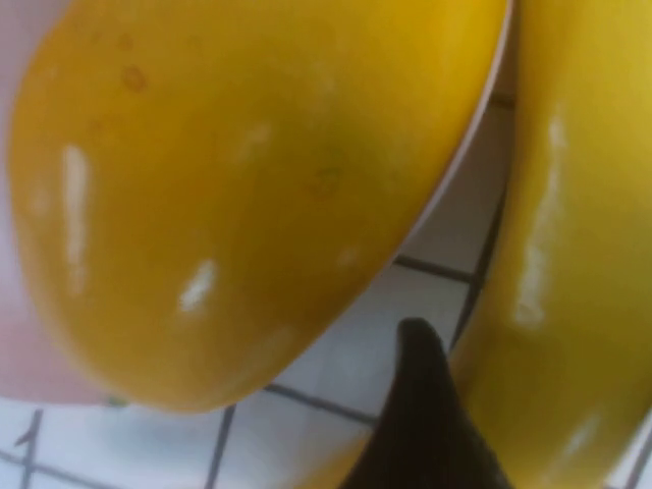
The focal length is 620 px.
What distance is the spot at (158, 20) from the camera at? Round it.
It's about 0.08 metres away.
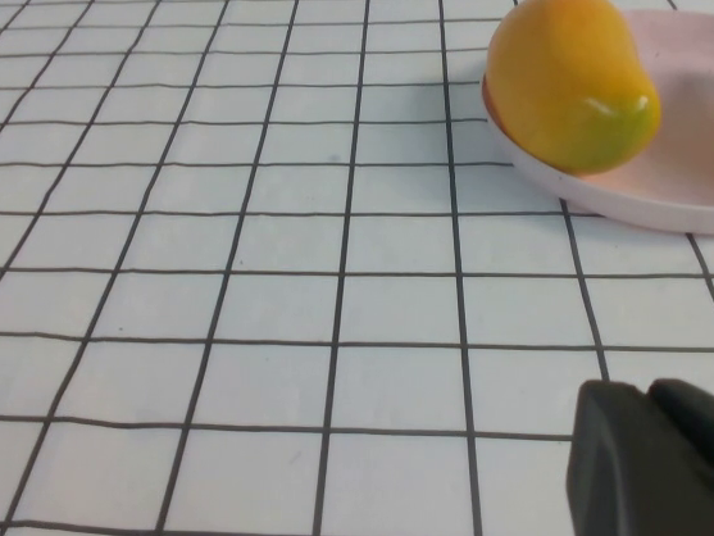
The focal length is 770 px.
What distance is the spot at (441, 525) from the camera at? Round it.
It's about 0.24 metres away.
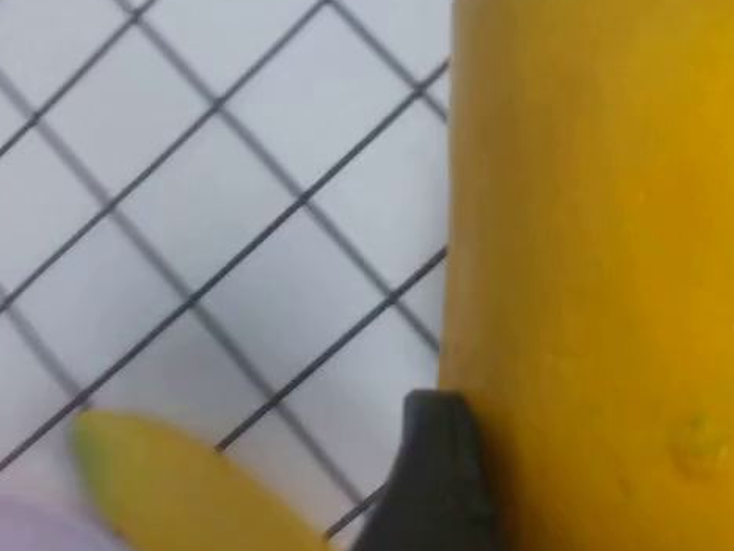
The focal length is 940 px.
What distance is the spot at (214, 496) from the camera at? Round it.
It's about 0.26 metres away.
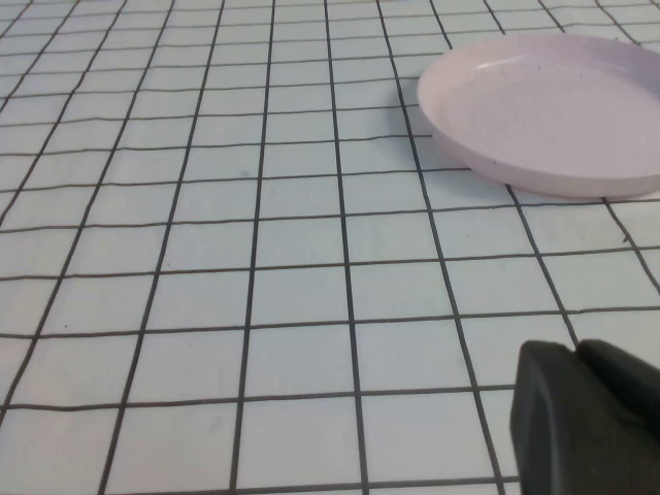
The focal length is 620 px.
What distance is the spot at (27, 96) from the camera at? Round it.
It's about 0.48 metres away.
